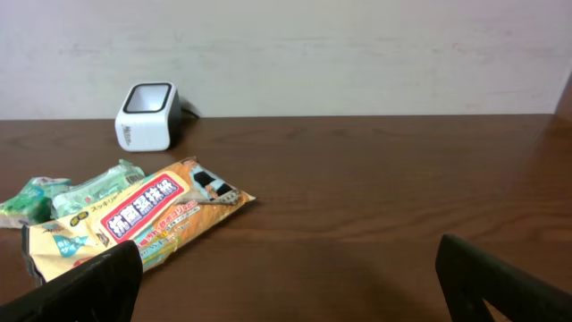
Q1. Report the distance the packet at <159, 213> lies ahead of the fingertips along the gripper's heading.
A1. About 176 mm

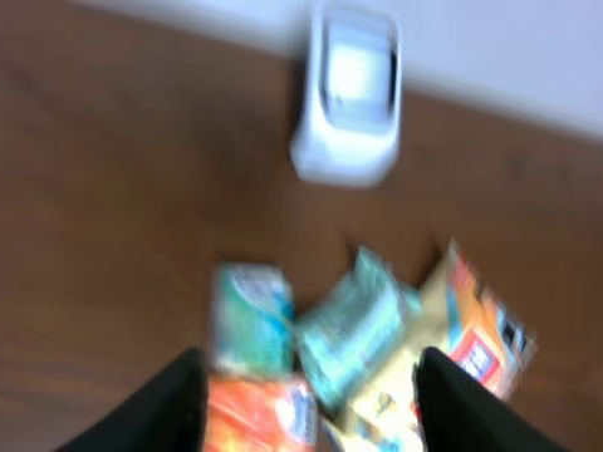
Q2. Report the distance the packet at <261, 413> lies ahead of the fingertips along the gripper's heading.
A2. About 127 mm

